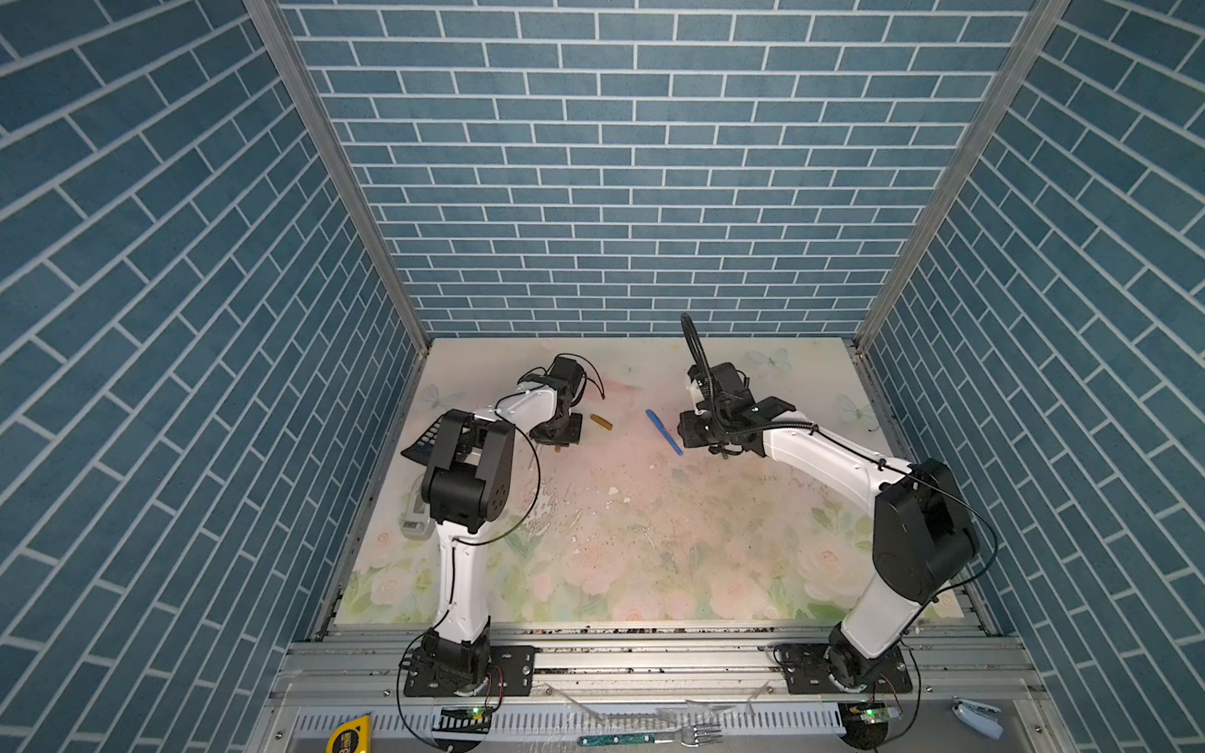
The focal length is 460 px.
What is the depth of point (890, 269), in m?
1.105
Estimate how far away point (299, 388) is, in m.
0.798
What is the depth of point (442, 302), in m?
1.169
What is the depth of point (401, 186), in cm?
94.2
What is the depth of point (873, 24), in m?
0.737
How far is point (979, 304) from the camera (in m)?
0.866
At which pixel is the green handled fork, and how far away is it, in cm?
(691, 737), 69.0 cm
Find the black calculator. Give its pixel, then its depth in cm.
(420, 452), 98.6 cm
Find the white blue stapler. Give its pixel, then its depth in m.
(985, 720), 0.700 m
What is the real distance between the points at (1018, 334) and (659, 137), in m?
0.715
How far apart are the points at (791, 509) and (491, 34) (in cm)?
100.4
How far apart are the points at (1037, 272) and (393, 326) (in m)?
1.303
